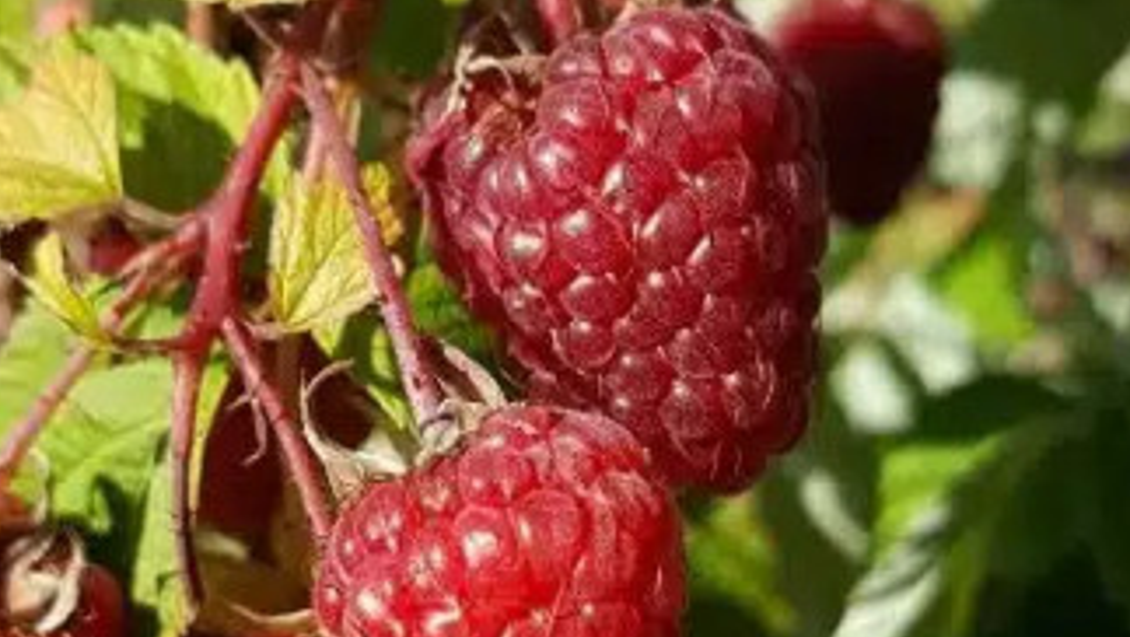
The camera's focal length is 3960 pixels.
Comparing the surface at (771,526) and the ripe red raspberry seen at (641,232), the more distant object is the surface at (771,526).
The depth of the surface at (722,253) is 8.7 in.
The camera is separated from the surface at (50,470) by 9.4 in.
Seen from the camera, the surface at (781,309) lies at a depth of 8.7 in.
